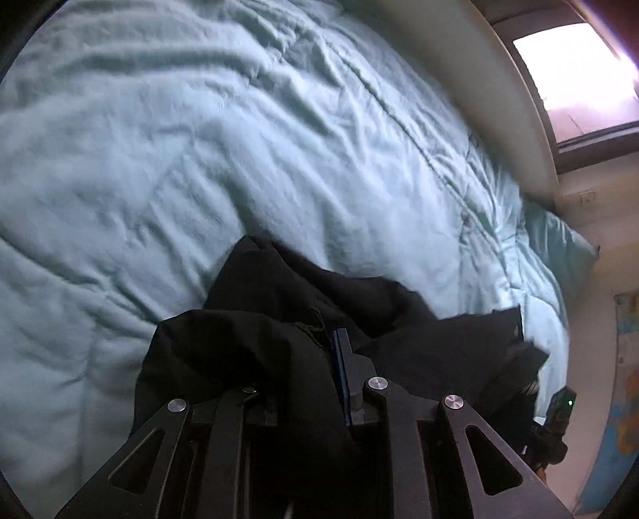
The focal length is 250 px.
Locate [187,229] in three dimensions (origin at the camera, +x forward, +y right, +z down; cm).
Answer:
(11.8, -6.7, -2.1)

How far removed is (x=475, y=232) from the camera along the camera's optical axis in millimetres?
374

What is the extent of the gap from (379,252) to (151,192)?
175 mm

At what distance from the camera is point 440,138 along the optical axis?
34.1 cm

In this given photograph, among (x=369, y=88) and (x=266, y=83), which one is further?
(x=369, y=88)

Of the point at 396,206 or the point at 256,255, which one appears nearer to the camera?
the point at 256,255

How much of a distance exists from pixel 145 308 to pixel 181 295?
0.021m

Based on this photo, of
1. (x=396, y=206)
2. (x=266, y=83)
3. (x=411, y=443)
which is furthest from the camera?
(x=396, y=206)

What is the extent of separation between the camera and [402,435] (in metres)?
0.058

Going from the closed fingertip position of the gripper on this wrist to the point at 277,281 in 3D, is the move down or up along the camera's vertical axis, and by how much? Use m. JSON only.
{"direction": "up", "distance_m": 0.028}

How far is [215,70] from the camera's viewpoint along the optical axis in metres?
0.128

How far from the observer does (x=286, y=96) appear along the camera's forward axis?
165mm

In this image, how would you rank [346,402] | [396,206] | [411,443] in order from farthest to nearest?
[396,206] > [346,402] > [411,443]

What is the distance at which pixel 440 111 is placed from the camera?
35.5 cm

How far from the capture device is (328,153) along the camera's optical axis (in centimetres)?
18.4

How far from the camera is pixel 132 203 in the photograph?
0.099 metres

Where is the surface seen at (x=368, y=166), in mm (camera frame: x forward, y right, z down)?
(213, 50, -97)

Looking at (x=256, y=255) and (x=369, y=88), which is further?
(x=369, y=88)

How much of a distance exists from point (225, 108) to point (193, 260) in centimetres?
10.6

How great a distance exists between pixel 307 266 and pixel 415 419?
4.43 inches

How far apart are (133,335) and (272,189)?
0.119 meters

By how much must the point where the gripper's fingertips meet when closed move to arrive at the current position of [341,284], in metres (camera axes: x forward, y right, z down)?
(0.037, 0.019, -0.025)

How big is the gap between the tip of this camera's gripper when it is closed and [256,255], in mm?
55

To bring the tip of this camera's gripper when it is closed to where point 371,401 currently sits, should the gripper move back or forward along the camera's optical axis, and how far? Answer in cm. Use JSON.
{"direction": "back", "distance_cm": 5.1}

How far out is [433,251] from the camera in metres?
0.270

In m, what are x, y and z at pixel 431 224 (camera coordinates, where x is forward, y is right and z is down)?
(0.276, 0.144, -0.056)

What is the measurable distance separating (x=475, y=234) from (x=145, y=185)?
46.4cm
